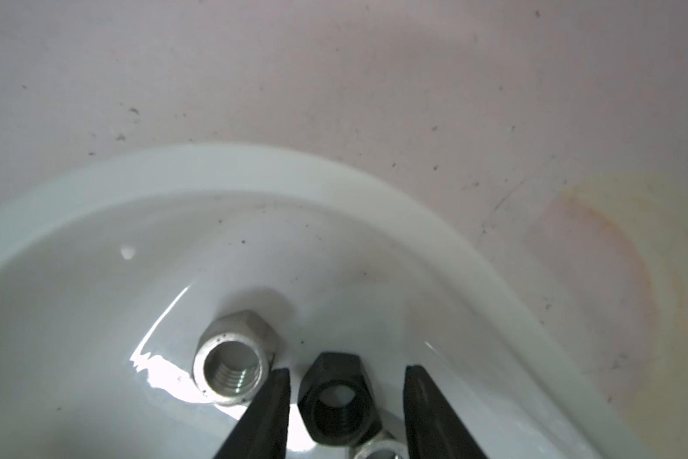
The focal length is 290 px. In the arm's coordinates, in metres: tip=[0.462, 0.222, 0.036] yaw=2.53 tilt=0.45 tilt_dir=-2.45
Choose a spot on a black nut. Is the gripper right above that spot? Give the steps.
Black nut: pixel (341, 422)
Spot straight below the gripper: (346, 385)
Gap right in the picture ≈ -0.002 m
Gap up in the picture ≈ -0.013 m
Picture right, in the arm's axes = (cos(yaw), sin(yaw)) = (cos(2.53), sin(2.53)) = (-0.819, 0.574)
Picture up, in the arm's axes = (-sin(yaw), cos(yaw)) = (-0.574, -0.819)
Move = gap right * picture right + gap up * picture up = -0.002 * (-0.819, 0.574) + (-0.013) * (-0.574, -0.819) = (0.009, 0.009) m
Goal = tip + move = (0.462, 0.222) + (0.009, 0.009) = (0.471, 0.231) m
Length of the move = sqrt(0.009^2 + 0.009^2) = 0.013 m
Lined up (within 0.02 m)? 0.013 < 0.02, so yes
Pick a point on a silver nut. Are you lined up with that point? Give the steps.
Silver nut: pixel (237, 344)
Spot straight below the gripper: (346, 385)
Gap right in the picture ≈ -0.035 m
Gap up in the picture ≈ 0.011 m
Picture right, in the arm's axes = (cos(yaw), sin(yaw)) = (cos(2.53), sin(2.53)) = (-0.819, 0.574)
Picture up, in the arm's axes = (-sin(yaw), cos(yaw)) = (-0.574, -0.819)
Move = gap right * picture right + gap up * picture up = -0.035 * (-0.819, 0.574) + 0.011 * (-0.574, -0.819) = (0.022, -0.029) m
Goal = tip + move = (0.462, 0.222) + (0.022, -0.029) = (0.484, 0.193) m
Length of the move = sqrt(0.022^2 + (-0.029)^2) = 0.036 m
Lined up (within 0.02 m)? 0.036 >= 0.02, so no
